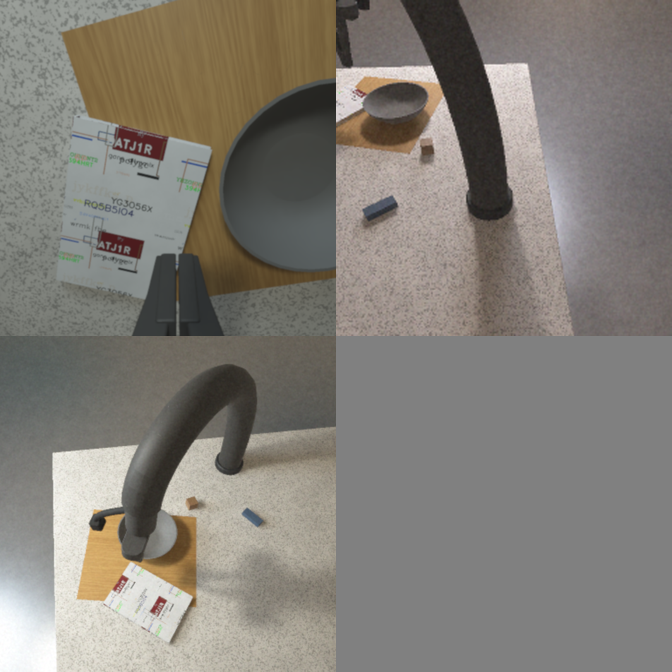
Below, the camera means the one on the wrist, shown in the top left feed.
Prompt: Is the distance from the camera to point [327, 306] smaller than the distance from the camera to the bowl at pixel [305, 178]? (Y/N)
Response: N

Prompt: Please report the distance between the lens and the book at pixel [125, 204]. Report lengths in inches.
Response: 9.2 in

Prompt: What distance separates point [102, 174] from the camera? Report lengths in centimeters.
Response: 22.4 cm

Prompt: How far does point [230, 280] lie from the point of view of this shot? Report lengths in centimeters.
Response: 26.8 cm

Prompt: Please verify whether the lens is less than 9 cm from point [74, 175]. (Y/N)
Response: N

